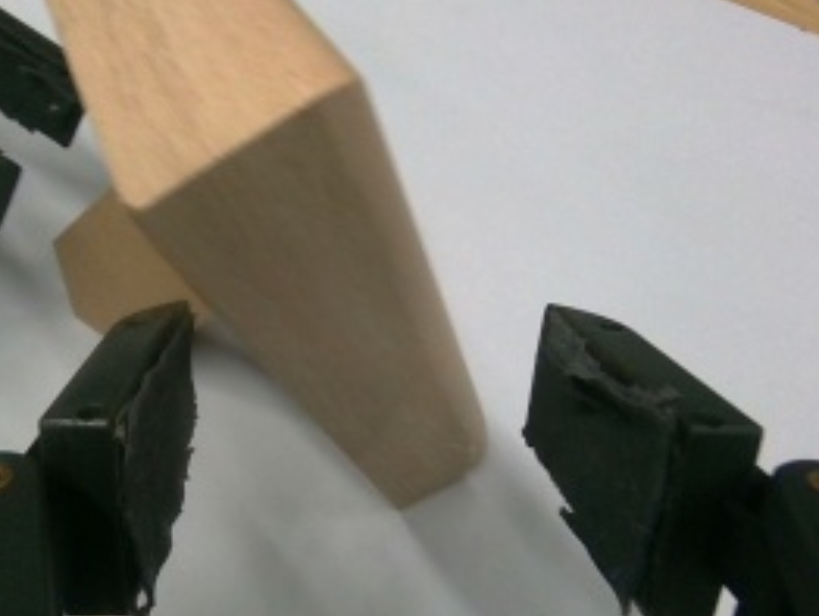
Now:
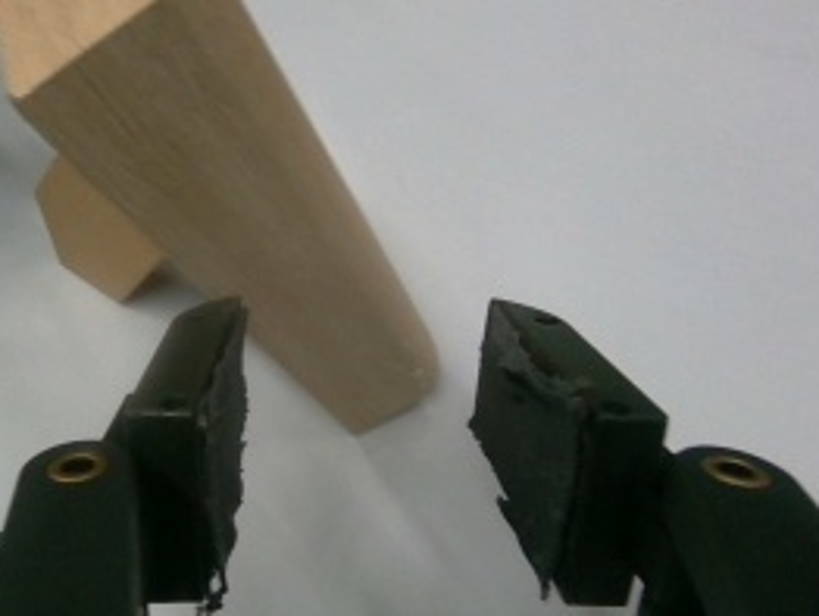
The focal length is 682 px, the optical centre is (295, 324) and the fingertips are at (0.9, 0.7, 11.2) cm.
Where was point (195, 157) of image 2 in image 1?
[308, 263]
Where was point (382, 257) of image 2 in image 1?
[456, 346]
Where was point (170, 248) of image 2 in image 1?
[260, 349]
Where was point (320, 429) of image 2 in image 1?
[363, 504]
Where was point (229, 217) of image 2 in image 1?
[328, 318]
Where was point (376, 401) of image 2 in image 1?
[427, 478]
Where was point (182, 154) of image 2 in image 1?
[296, 260]
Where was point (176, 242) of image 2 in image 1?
[268, 343]
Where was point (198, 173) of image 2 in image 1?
[307, 278]
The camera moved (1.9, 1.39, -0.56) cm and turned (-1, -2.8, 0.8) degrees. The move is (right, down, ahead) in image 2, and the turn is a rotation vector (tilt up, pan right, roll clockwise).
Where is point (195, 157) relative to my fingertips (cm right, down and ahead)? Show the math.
Same point in image 1: (308, 263)
Lens distortion: small
Without the rotation = (308, 263) rotated by (1, 2.8, -0.8) degrees = (341, 250)
Disparity in x = 341 − 195 = 146 px
Pixels from centre = 341 − 295 = 46 px
Depth = (focal length × move right − pixels from centre × move ahead) ÷ disparity = (682 × 1.9 − 46 × (-0.56)) ÷ 146 = (1295.8 − (-25.76)) ÷ 146 = 1321.56 ÷ 146 = 9.1 cm
Right of the camera = (x − centre x) × depth ÷ focal length = (195 − 295) × 9.1 ÷ 682 = -1.3 cm
Down from the camera = (y − centre y) × depth ÷ focal length = (157 − 324) × 9.1 ÷ 682 = -2.2 cm
Offset = (right, down, depth) − fingertips = (-1.3, -2.2, 9.1) − (0.9, 0.7, 11.2) = (-2.2, -2.9, -2.1) cm
Would the fingertips close on that exact spot? no
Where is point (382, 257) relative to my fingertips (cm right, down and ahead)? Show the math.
Same point in image 1: (456, 346)
Lens distortion: small
Without the rotation = (456, 346) rotated by (1, 2.8, -0.8) degrees = (492, 332)
Disparity in x = 492 − 382 = 110 px
Pixels from centre = 492 − 295 = 197 px
Depth = (focal length × move right − pixels from centre × move ahead) ÷ disparity = (682 × 1.9 − 197 × (-0.56)) ÷ 110 = (1295.8 − (-110.32)) ÷ 110 = 1406.12 ÷ 110 = 12.8 cm
Right of the camera = (x − centre x) × depth ÷ focal length = (382 − 295) × 12.8 ÷ 682 = 1.6 cm
Down from the camera = (y − centre y) × depth ÷ focal length = (257 − 324) × 12.8 ÷ 682 = -1.3 cm
Offset = (right, down, depth) − fingertips = (1.6, -1.3, 12.8) − (0.9, 0.7, 11.2) = (0.7, -2.0, 1.6) cm
Would the fingertips close on that exact spot? no
